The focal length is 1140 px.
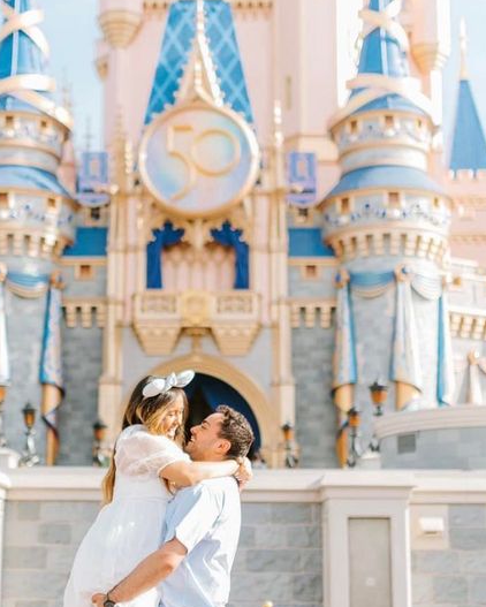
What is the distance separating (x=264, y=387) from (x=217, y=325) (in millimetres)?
2011

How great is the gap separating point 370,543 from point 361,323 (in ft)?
62.6

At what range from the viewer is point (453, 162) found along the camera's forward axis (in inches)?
1839

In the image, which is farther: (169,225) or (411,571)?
(169,225)

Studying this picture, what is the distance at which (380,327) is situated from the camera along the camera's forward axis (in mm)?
29368

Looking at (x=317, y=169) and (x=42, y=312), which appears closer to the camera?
(x=42, y=312)

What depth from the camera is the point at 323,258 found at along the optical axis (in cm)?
3069

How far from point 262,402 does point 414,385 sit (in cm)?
389

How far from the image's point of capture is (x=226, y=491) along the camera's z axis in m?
4.22

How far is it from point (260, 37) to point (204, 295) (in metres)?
11.0

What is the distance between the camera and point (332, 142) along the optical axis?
1365 inches

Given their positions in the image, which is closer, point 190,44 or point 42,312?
point 42,312

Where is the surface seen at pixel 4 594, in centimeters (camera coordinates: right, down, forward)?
(-231, 282, 1081)

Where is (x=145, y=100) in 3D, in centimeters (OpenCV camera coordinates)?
(-308, -638, 3653)

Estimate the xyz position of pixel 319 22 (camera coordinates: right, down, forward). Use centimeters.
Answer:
(236, -871, 3652)

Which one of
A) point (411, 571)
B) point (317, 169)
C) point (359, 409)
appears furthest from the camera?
point (317, 169)

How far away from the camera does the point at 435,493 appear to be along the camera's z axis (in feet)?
36.9

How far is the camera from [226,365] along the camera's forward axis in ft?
97.1

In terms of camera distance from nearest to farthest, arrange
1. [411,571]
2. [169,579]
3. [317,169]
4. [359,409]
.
[169,579] → [411,571] → [359,409] → [317,169]

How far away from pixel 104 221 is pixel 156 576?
27.7 m

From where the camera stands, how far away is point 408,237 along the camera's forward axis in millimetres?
29971

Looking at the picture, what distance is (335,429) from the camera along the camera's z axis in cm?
2929

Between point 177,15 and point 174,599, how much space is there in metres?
33.5
